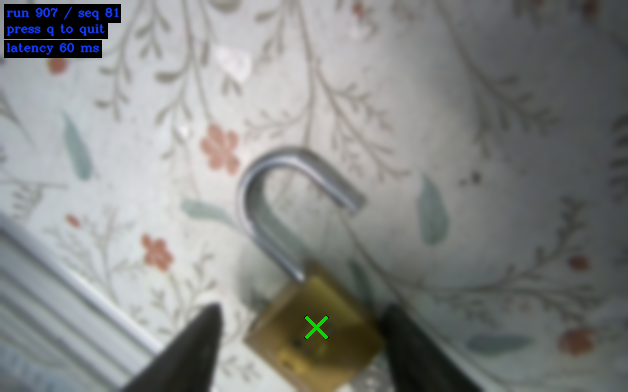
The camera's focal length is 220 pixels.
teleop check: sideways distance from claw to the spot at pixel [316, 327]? right 0.6 cm
